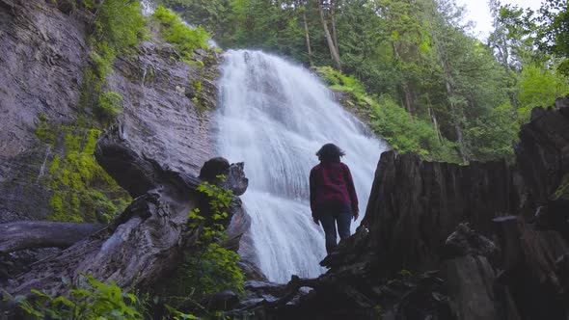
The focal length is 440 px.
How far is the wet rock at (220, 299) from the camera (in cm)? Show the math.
Edges: (205, 304), (239, 297)
Real size ≈ 30.8 cm
Size in the image = √((239 − 205)² + (304 − 297)²) = 35 px
Depth = focal length × real size / size in the image = 440 × 30.8 / 35 = 387.2 cm
